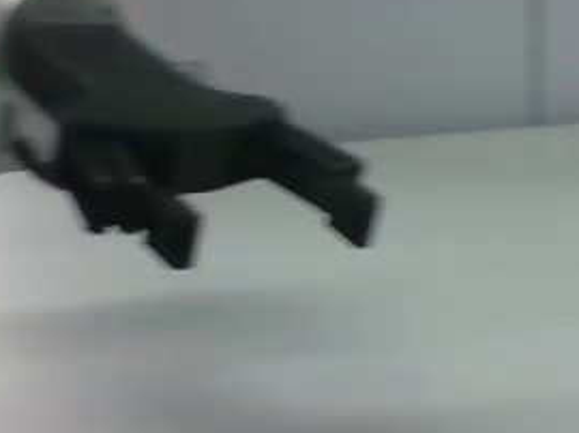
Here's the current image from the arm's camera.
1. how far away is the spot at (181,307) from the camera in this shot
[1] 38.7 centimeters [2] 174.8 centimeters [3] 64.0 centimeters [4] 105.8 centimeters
3
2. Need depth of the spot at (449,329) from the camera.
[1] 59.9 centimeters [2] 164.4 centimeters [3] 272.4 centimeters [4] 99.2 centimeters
1
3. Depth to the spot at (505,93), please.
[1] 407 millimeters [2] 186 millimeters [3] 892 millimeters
3
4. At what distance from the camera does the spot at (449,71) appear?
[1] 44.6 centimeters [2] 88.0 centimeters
2
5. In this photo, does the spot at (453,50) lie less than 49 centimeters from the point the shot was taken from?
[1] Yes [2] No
2
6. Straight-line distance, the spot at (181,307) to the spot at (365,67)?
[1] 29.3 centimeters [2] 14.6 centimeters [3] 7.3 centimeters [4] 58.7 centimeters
1
